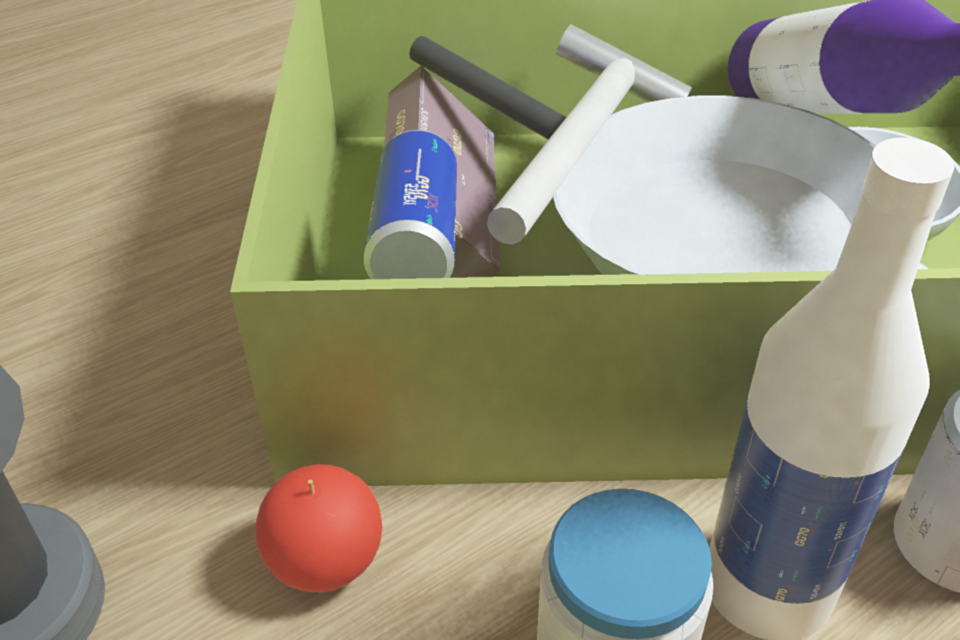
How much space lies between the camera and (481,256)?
76.1 cm

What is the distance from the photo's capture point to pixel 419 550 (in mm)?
628

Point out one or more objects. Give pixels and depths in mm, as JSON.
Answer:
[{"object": "can", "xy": [413, 209], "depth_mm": 602}, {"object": "bottle", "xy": [829, 411], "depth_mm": 455}]

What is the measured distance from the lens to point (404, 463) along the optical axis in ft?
2.126

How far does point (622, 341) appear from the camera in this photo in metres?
0.577

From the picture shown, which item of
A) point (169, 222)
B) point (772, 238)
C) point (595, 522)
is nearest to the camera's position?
point (595, 522)

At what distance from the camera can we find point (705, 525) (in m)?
0.639

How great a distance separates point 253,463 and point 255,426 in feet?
0.104

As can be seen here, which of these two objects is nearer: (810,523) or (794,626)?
(810,523)

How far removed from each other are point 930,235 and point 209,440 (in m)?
0.546

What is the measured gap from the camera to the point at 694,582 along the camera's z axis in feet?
1.556

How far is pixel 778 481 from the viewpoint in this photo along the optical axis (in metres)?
0.498

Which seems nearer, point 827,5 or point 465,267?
point 465,267

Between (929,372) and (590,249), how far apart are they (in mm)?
216

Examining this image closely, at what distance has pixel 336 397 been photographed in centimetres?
60.4

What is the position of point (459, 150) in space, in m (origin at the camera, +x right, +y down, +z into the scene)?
(-0.016, -0.135, 0.826)

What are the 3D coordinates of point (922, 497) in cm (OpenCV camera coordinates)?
(25.1, 10.1, 58.7)

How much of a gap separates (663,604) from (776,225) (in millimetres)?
362
